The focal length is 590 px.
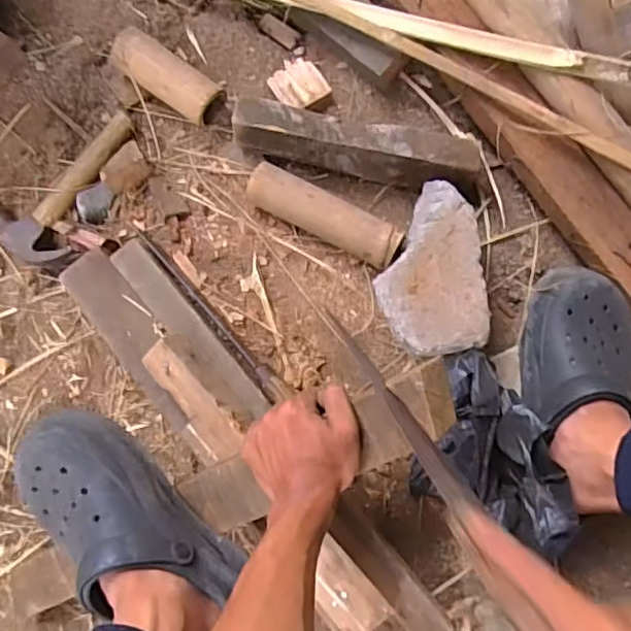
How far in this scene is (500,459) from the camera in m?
0.611

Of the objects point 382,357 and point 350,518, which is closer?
point 350,518

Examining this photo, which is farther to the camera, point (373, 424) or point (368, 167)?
point (368, 167)

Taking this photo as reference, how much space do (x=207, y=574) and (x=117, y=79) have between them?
585mm

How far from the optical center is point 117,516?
1.698 ft

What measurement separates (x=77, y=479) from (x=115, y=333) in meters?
0.195

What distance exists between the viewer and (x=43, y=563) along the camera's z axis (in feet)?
2.111

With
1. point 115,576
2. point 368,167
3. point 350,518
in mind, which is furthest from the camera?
point 368,167

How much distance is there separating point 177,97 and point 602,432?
578 mm

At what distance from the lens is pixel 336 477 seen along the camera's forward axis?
48.9cm

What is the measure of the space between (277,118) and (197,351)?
0.271 metres

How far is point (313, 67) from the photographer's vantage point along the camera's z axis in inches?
28.12

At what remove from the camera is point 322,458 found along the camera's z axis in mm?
485

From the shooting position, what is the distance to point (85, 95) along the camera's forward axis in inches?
29.85

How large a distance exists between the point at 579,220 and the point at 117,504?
548 mm

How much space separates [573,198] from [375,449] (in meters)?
0.359

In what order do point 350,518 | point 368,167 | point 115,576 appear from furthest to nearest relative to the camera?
1. point 368,167
2. point 350,518
3. point 115,576

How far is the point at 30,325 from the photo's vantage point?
71.8 centimetres

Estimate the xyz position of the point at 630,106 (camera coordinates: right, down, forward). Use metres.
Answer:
(0.341, -0.226, 0.644)

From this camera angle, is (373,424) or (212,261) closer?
(373,424)

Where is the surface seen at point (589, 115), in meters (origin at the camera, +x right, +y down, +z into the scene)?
(0.287, -0.209, 0.622)

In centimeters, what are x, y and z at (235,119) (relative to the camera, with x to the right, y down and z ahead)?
(-8.9, -21.8, 66.0)

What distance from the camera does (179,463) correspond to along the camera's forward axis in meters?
0.690
